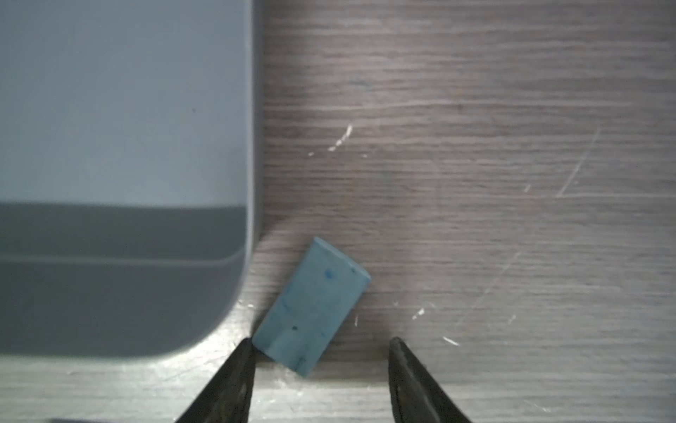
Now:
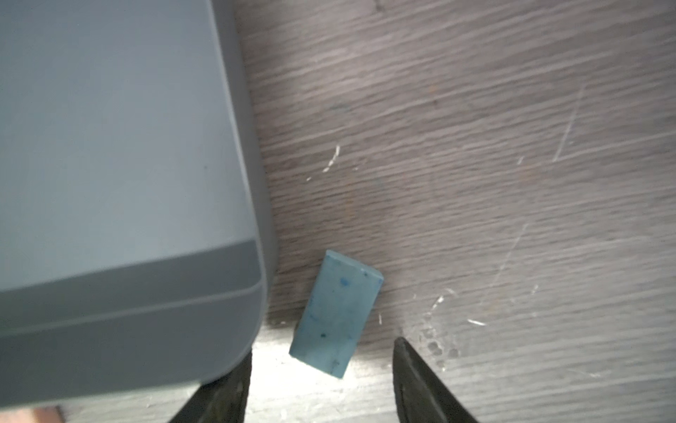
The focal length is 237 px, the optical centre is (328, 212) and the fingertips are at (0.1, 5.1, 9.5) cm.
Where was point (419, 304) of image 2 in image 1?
[399, 313]
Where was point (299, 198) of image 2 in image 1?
[296, 173]
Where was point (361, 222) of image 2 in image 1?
[357, 215]
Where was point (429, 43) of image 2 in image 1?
[467, 42]
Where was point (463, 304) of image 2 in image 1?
[442, 320]
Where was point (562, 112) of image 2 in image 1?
[575, 150]
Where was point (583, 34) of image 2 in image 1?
[611, 78]
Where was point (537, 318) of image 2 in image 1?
[507, 347]
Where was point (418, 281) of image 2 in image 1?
[403, 289]
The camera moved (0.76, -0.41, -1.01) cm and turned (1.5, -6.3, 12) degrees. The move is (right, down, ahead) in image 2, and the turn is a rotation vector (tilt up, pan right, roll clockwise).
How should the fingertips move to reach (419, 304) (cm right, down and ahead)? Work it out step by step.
Match in image 1: (399, 313)
Lens distortion: small
Corrected for the turn = (399, 313) rotated by (-1.5, 6.3, -12) degrees = (451, 304)
Parallax in x = 451 - 419 = 32 px
Pixels from centre = 451 - 328 = 123 px
Depth = (focal length × move right - pixels from centre × move ahead) / parallax = (237 × 0.76 - 123 × (-1.01)) / 32 = (180.12 - (-124.23)) / 32 = 304.35 / 32 = 9.5 cm
Right of the camera ≈ 3.7 cm
Down from the camera ≈ 3.5 cm
From the fingertips = (right, down, depth) - fingertips = (3.7, 3.5, 9.5) - (0.1, 5.1, 9.5) = (3.6, -1.6, 0.0) cm
Is that point where the fingertips would close? maybe
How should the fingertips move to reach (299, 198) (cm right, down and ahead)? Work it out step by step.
Match in image 1: (296, 173)
Lens distortion: small
Corrected for the turn = (296, 173) rotated by (-1.5, 6.3, -12) degrees = (315, 184)
Parallax in x = 315 - 299 = 16 px
Pixels from centre = 315 - 328 = -13 px
Depth = (focal length × move right - pixels from centre × move ahead) / parallax = (237 × 0.76 - (-13) × (-1.01)) / 16 = (180.12 - 13.13) / 16 = 166.99 / 16 = 10.4 cm
Right of the camera = (x - centre x) × depth / focal length = (299 - 328) × 10.4 / 237 = -1.3 cm
Down from the camera = (y - centre y) × depth / focal length = (198 - 212) × 10.4 / 237 = -0.6 cm
From the fingertips = (right, down, depth) - fingertips = (-1.3, -0.6, 10.4) - (0.1, 5.1, 9.5) = (-1.4, -5.7, 0.9) cm
Is that point where the fingertips would close? no
